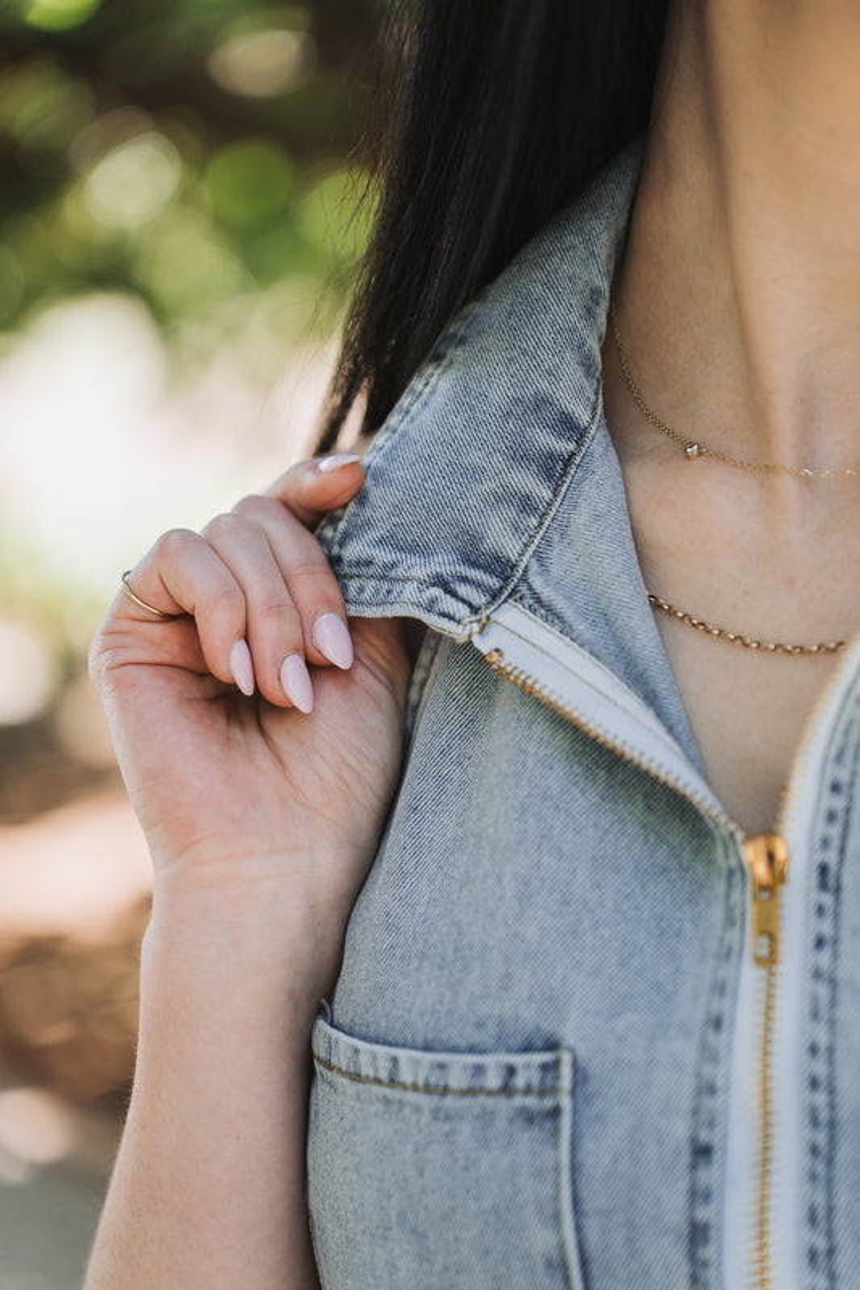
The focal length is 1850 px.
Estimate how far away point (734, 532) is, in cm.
44.8
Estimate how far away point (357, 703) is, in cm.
45.8
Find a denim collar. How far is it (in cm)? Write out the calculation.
Position in the image: (515, 465)
Opposite edges: (471, 634), (636, 141)
Size in pixels = √((636 - 471)² + (634 - 141)²) = 520 px
Actual size ≈ 12.5 cm
Depth = focal length × actual size / size in pixels = 1850 × 12.5 / 520 = 44.5 cm
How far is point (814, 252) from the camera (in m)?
0.454
